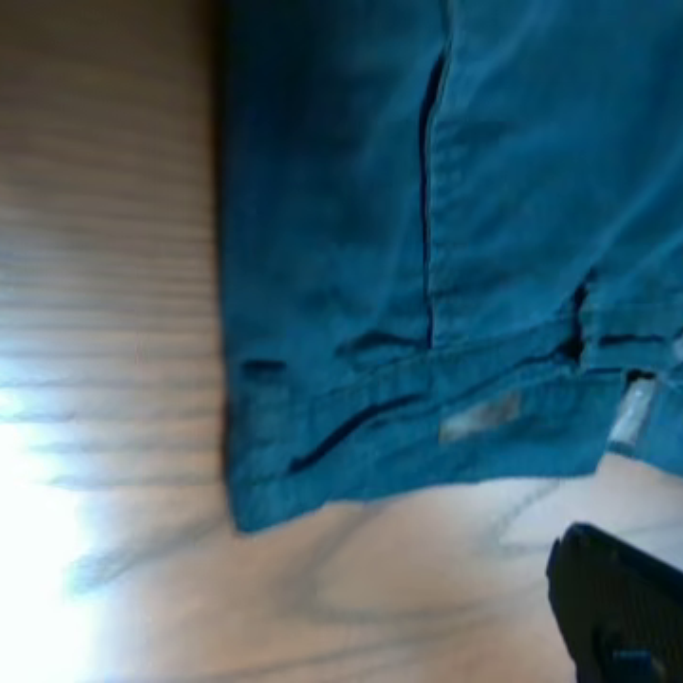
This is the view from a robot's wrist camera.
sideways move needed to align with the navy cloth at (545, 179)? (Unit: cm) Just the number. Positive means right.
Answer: 8.5
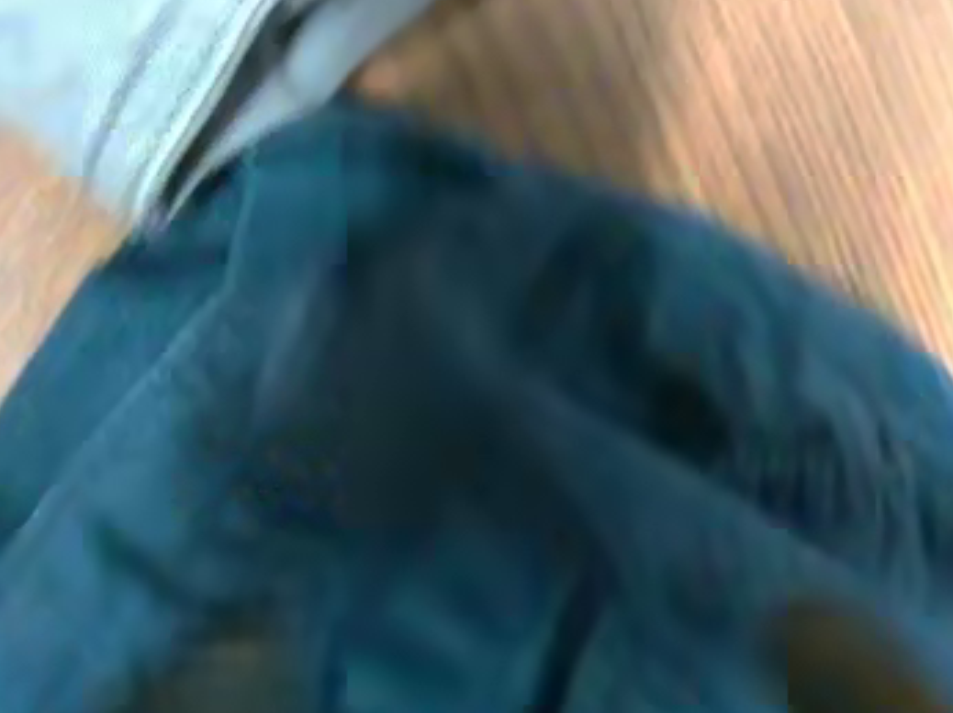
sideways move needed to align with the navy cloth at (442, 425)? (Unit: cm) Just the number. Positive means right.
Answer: -1.7
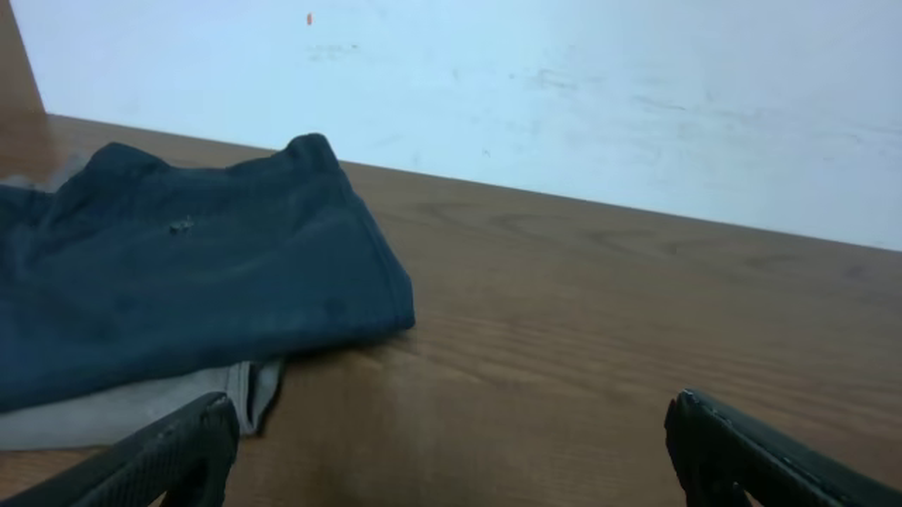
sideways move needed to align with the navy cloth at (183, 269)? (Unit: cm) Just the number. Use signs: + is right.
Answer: -16.6
